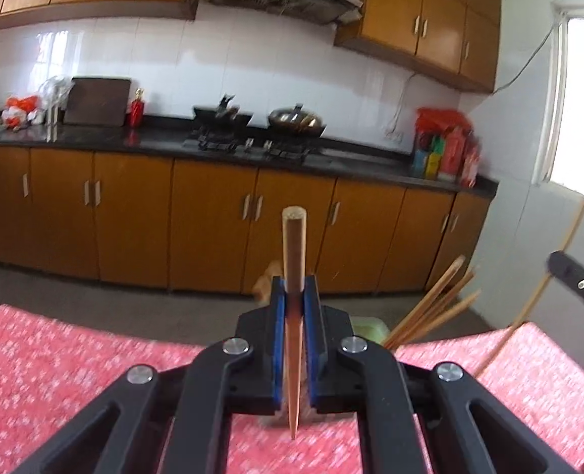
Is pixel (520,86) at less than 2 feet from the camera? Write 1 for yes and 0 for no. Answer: 0
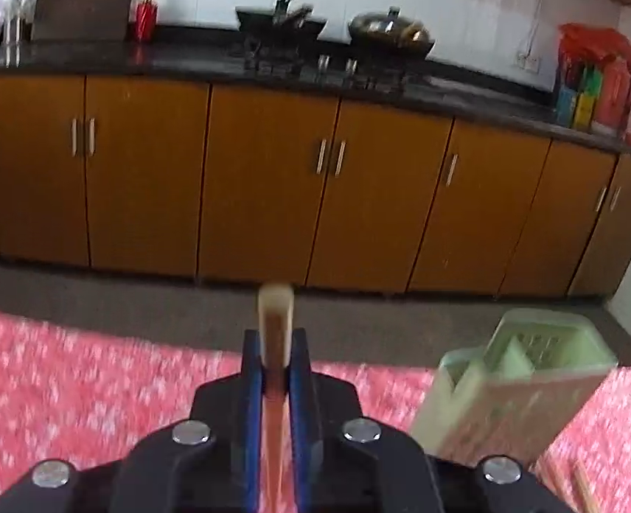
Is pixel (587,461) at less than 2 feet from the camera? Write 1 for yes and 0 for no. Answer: 1
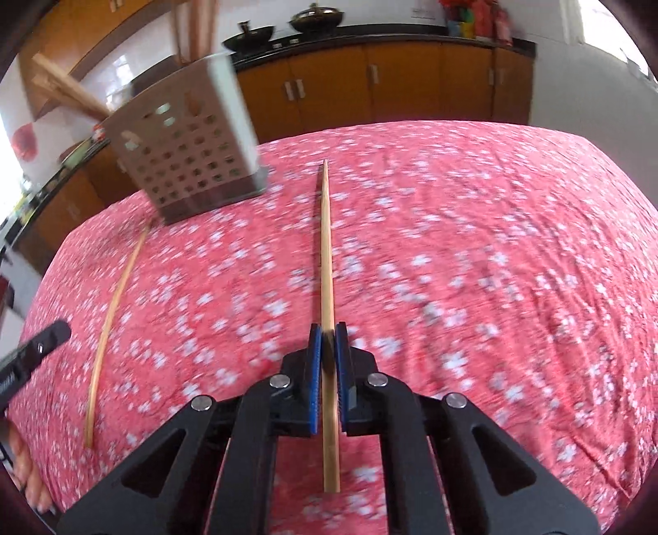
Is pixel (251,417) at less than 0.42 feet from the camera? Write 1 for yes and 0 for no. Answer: 1
